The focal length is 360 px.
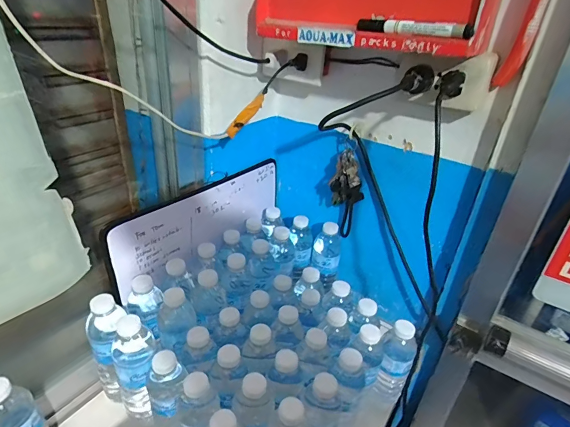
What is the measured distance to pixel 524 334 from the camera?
57.8 cm

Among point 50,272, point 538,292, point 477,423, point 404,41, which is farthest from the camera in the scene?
point 477,423

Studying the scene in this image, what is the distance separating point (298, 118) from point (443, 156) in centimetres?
29.0

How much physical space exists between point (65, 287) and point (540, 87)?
0.718 m

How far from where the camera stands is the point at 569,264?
1.702ft

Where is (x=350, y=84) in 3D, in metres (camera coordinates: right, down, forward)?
(0.116, -0.231, 0.641)

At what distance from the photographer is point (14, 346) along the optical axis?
1.974 feet

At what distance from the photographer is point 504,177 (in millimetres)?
530

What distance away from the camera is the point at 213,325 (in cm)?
59.2

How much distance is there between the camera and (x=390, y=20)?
453 millimetres

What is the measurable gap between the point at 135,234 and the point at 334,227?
1.260 feet

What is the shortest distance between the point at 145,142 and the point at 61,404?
1.554 feet

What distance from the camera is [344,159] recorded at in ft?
2.181

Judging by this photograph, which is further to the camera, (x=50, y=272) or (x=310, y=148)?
(x=310, y=148)

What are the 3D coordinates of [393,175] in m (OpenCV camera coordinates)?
(0.203, -0.070, 0.671)

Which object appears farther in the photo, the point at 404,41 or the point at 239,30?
the point at 239,30

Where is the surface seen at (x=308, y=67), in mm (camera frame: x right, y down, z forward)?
(41, -251, 616)

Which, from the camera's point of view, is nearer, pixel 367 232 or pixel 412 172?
pixel 412 172

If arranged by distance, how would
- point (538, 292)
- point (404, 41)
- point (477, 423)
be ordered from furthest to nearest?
point (477, 423)
point (538, 292)
point (404, 41)

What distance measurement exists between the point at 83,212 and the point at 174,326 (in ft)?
1.370

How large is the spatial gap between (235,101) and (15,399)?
1.760ft

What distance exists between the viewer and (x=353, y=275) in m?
0.775

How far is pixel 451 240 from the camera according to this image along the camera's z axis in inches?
25.31
